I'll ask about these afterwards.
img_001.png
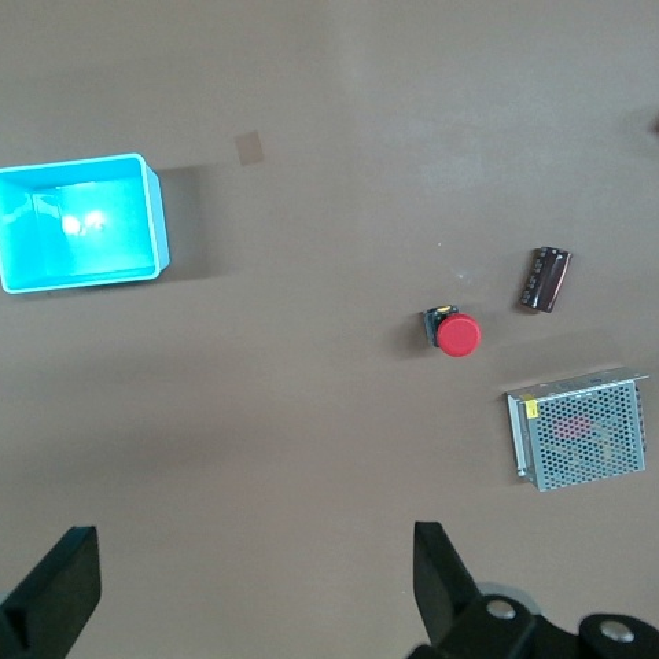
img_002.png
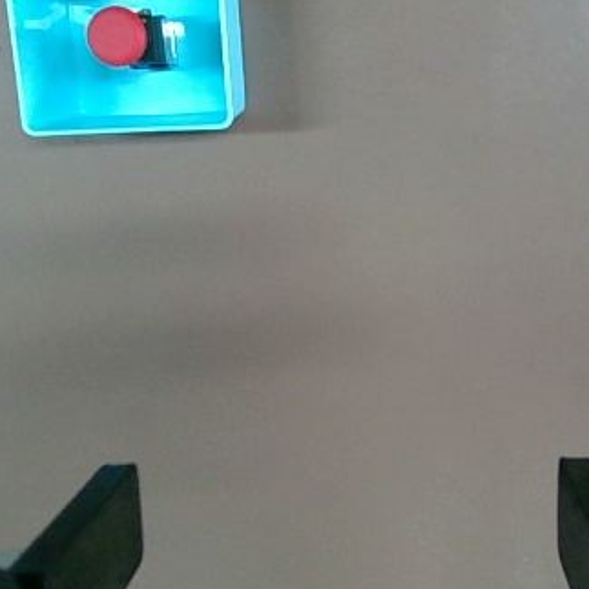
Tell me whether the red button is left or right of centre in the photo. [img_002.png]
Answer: left
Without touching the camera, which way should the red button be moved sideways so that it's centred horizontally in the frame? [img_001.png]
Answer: left
